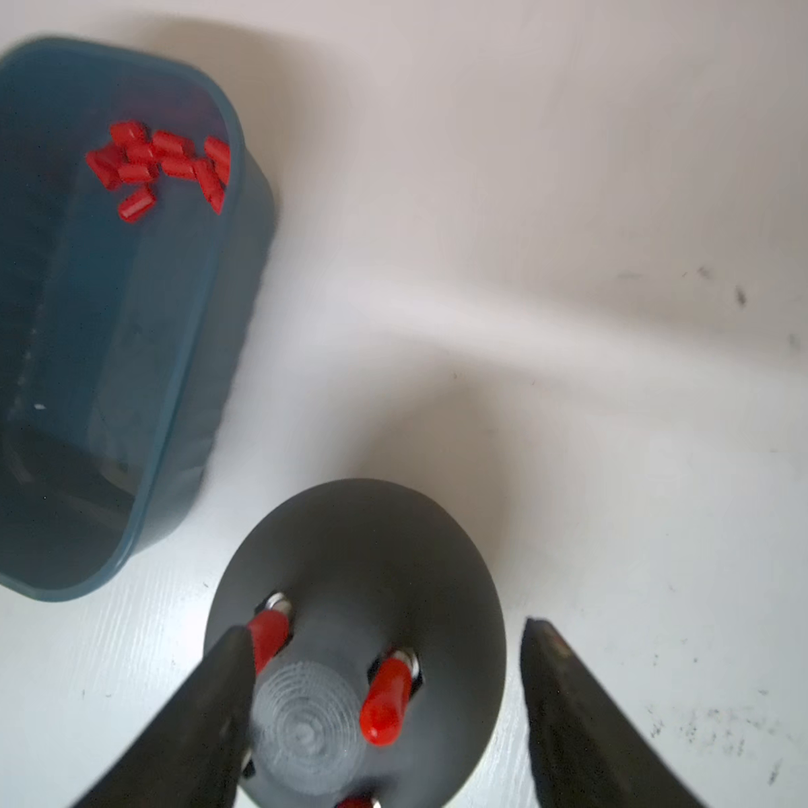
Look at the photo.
### Along the approach direction, how far must the gripper still advance to reach the dome at x=456, y=560?
2.4in.

### Does the dome at x=456, y=560 sit on the left-hand side of the gripper in this picture?
No.

